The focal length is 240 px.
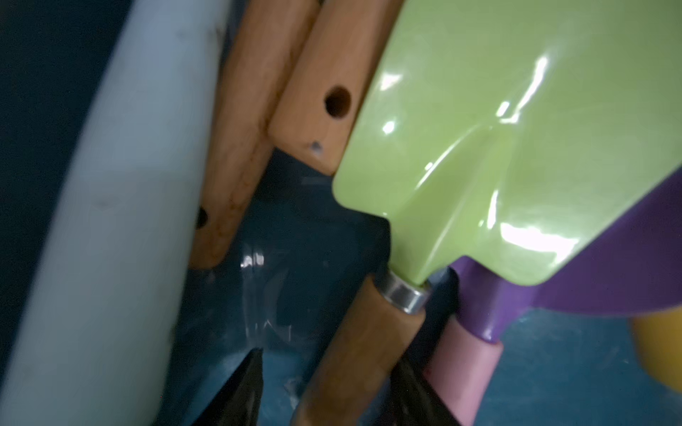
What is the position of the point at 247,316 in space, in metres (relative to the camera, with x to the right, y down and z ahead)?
(-0.038, 0.047, 0.110)

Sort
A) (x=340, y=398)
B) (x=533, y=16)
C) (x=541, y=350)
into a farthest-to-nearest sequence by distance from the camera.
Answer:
1. (x=541, y=350)
2. (x=340, y=398)
3. (x=533, y=16)

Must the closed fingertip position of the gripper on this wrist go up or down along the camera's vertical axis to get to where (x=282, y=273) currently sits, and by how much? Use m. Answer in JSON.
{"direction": "up", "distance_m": 0.023}

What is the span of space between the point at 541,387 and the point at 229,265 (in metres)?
0.15

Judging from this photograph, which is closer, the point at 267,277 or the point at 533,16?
the point at 533,16

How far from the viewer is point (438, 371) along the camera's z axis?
8.9cm

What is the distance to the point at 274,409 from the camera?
122mm

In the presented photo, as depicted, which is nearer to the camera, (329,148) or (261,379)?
(329,148)

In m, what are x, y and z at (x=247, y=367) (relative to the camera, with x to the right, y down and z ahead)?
(-0.027, 0.050, 0.078)

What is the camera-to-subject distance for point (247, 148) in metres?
0.07

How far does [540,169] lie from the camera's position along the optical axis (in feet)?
0.18

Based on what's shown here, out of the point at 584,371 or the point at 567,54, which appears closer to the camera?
the point at 567,54

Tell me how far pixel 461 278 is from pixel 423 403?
0.04m

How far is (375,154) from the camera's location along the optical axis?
6.0 centimetres

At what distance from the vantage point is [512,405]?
0.361ft

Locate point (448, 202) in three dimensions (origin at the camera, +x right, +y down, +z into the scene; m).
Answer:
(0.030, -0.001, 0.060)

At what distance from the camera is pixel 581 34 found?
0.146 ft

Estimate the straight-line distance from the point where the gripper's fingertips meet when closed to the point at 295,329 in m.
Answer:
0.02

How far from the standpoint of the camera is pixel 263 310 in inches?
4.27

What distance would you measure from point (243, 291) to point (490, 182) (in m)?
0.10

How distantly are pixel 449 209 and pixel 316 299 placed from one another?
69mm

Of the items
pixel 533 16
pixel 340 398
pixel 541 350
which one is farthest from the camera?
pixel 541 350

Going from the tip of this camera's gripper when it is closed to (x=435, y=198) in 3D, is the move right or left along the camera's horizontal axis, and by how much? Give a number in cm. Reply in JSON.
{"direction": "right", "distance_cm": 2.7}

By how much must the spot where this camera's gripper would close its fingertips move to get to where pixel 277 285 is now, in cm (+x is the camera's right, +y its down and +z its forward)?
(-2.3, -1.8, 1.0)

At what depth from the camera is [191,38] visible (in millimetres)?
54

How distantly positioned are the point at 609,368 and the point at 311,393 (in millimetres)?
125

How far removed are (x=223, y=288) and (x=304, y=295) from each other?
36 mm
